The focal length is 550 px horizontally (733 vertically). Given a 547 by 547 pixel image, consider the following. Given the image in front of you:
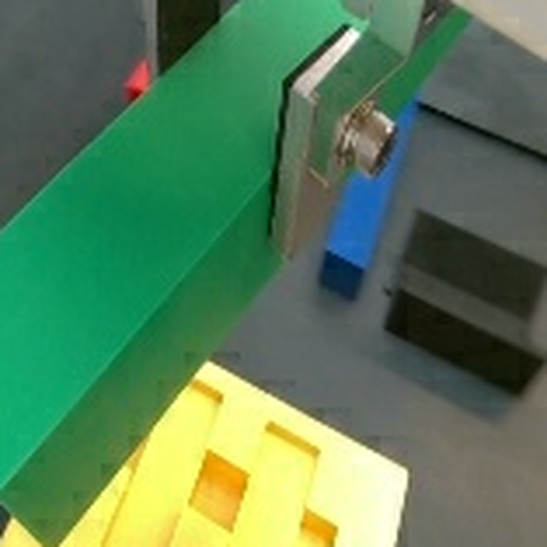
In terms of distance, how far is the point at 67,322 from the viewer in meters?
0.12

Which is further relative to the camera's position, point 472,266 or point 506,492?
point 472,266

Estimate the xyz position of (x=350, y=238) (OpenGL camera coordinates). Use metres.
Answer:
(0.066, 0.023, -0.492)

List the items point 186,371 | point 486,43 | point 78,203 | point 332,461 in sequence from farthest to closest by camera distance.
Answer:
point 486,43
point 332,461
point 186,371
point 78,203

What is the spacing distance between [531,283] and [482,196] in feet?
0.33

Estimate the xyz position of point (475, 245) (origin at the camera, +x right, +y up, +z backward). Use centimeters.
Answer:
(17.8, 1.9, -51.2)

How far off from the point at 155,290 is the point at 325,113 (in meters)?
0.05

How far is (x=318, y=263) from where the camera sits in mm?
523

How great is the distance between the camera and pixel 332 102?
12.3 centimetres

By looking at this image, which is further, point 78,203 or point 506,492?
point 506,492

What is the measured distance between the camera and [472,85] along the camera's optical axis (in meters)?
0.62

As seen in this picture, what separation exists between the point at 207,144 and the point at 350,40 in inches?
1.61

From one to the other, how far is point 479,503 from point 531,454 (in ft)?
0.19

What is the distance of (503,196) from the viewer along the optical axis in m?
0.59

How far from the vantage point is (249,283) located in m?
0.16

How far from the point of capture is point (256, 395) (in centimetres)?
39.4

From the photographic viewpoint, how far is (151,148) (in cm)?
14.2

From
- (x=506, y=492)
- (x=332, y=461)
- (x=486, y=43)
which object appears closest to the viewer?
(x=332, y=461)

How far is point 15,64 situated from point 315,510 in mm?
368

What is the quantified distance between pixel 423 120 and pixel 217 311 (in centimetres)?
52.6

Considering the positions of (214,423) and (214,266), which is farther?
(214,423)

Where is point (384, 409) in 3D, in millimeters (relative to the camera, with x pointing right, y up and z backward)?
(90, -84, -464)

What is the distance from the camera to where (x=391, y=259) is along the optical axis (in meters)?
0.54
